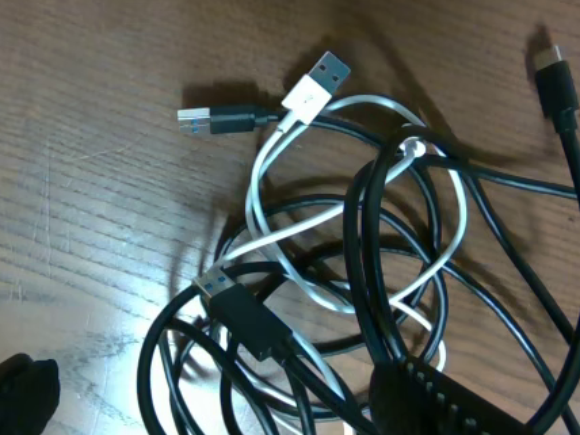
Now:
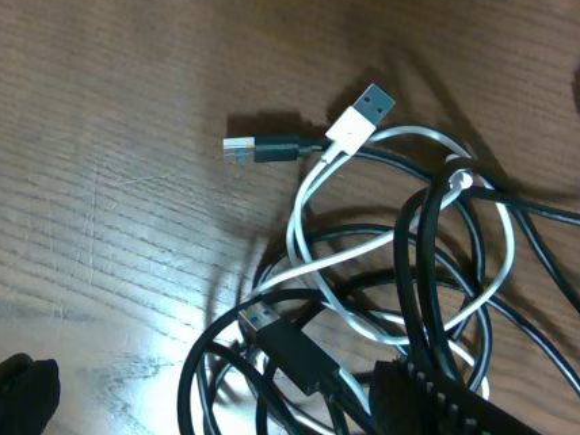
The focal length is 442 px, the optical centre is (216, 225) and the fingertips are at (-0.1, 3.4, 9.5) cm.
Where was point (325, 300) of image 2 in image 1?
[285, 272]
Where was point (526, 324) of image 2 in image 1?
[479, 288]
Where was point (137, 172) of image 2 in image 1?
[91, 147]
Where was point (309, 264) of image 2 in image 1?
[268, 236]
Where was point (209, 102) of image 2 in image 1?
[163, 72]
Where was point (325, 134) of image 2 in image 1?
[281, 104]
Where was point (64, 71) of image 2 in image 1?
[9, 40]
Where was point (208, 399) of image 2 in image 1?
[173, 375]
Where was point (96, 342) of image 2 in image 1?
[58, 322]
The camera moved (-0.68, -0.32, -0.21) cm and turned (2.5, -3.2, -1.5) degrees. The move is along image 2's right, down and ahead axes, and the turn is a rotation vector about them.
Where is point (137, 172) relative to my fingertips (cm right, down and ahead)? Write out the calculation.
In image 1: (91, 147)
Lens distortion: small
Corrected for the turn = (91, 147) rotated by (-2.5, 3.2, 1.5) degrees = (120, 165)
Disparity in x = 120 - 137 = -17 px
Pixels from centre = 120 - 216 = -96 px
Depth = (focal length × move right - pixels from centre × move ahead) / disparity = (442 × (-0.68) - (-96) × (-0.21)) / (-17) = (-300.56 - 20.16) / (-17) = -320.72 / (-17) = 18.9 cm
Right of the camera = (x - centre x) × depth / focal length = (137 - 216) × 18.9 / 442 = -3.4 cm
Down from the camera = (y - centre y) × depth / focal length = (172 - 225) × 18.9 / 442 = -2.3 cm
From the fingertips = (right, down, depth) - fingertips = (-3.4, -2.3, 18.9) - (-0.1, 3.4, 9.5) = (-3.3, -5.7, 9.4) cm
Would the fingertips close on that exact spot? no
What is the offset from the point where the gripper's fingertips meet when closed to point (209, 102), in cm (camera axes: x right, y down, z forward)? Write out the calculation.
In image 1: (163, 72)
Lens distortion: small
Corrected for the turn = (163, 72) rotated by (-2.5, 3.2, 1.5) degrees = (192, 93)
Disparity in x = 192 - 209 = -17 px
Pixels from centre = 192 - 216 = -24 px
Depth = (focal length × move right - pixels from centre × move ahead) / disparity = (442 × (-0.68) - (-24) × (-0.21)) / (-17) = (-300.56 - 5.04) / (-17) = -305.6 / (-17) = 18.0 cm
Right of the camera = (x - centre x) × depth / focal length = (209 - 216) × 18.0 / 442 = -0.3 cm
Down from the camera = (y - centre y) × depth / focal length = (102 - 225) × 18.0 / 442 = -5.0 cm
From the fingertips = (right, down, depth) - fingertips = (-0.3, -5.0, 18.0) - (-0.1, 3.4, 9.5) = (-0.2, -8.4, 8.5) cm
Would the fingertips close on that exact spot? no
